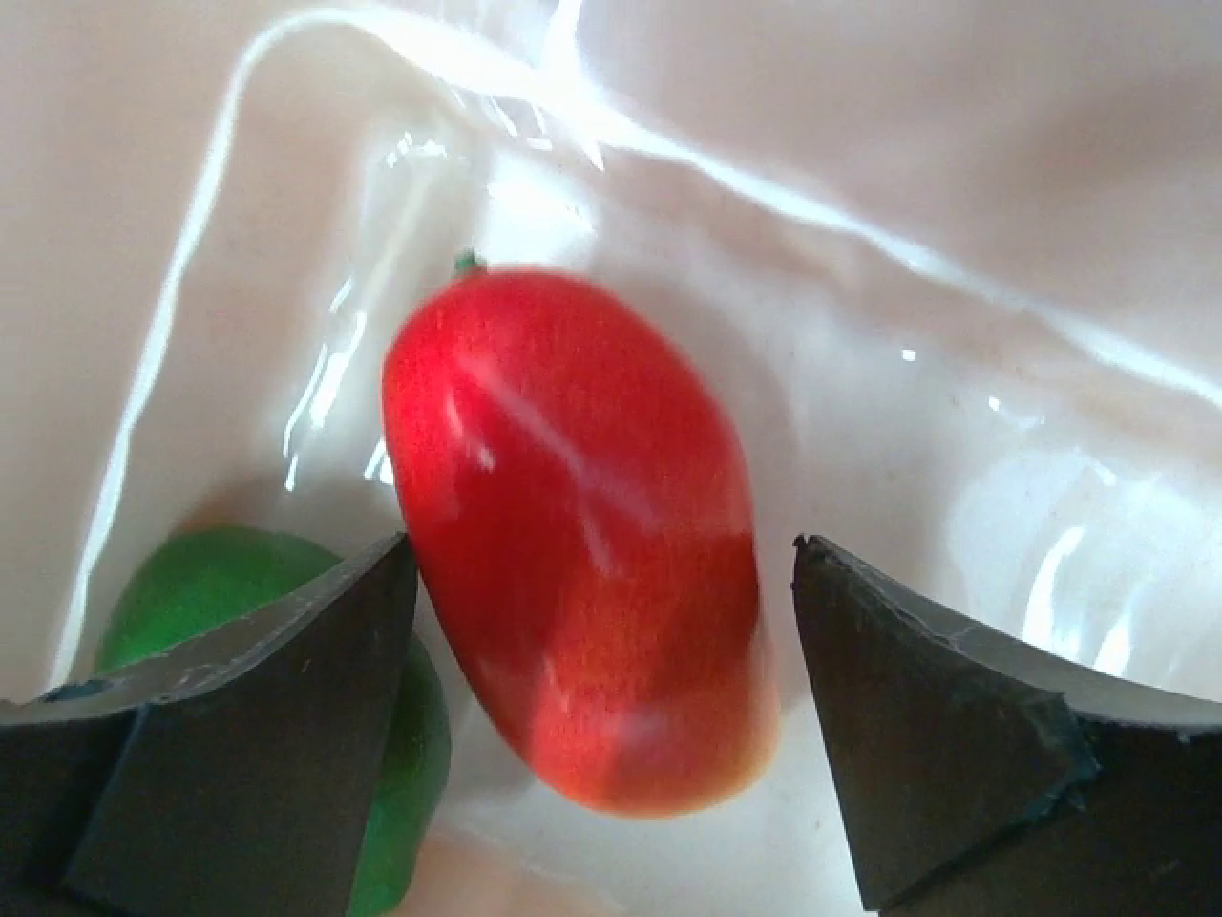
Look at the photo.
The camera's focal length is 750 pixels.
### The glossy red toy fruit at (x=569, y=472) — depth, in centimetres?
roughly 11.7cm

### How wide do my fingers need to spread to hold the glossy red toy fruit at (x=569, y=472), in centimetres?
roughly 5.9cm

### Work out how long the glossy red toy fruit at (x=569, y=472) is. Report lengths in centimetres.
roughly 10.1cm

